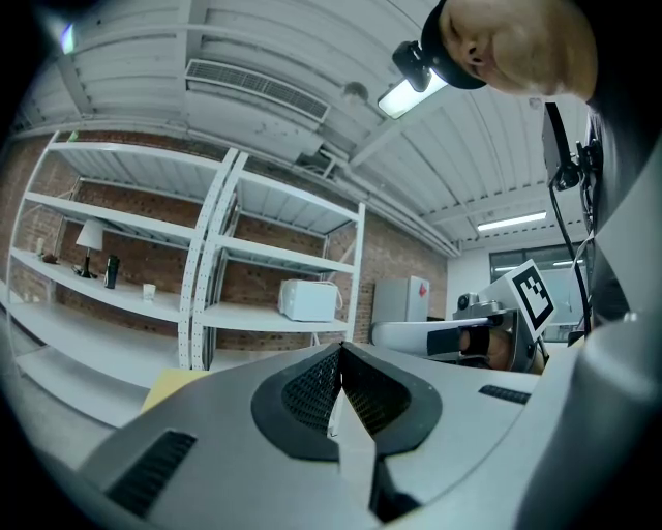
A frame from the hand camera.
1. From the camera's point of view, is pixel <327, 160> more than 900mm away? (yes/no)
Yes.
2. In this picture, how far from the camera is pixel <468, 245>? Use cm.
Approx. 346.7cm.
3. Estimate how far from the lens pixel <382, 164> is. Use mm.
Approx. 1804mm.
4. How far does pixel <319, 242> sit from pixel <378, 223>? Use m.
Approx. 1.120m.
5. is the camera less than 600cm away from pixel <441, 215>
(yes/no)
Yes.
